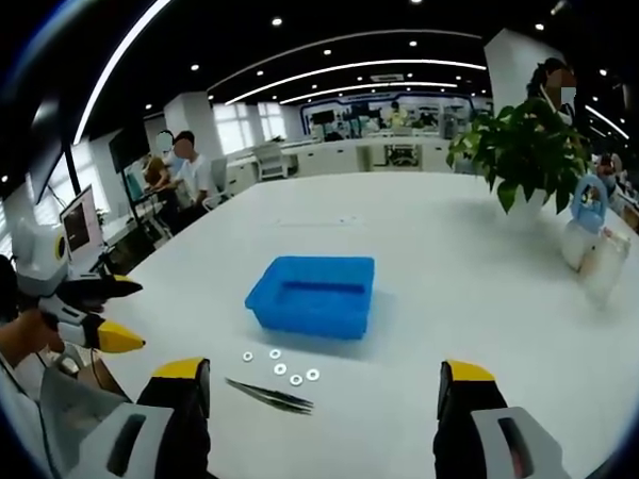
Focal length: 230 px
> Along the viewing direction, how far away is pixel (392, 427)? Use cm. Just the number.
16.0
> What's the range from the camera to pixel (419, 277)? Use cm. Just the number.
35.8
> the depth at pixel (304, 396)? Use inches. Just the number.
8.4
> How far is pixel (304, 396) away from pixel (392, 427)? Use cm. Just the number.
10.7
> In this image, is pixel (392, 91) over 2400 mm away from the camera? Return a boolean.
true
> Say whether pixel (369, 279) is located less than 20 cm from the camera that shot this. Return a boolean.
false
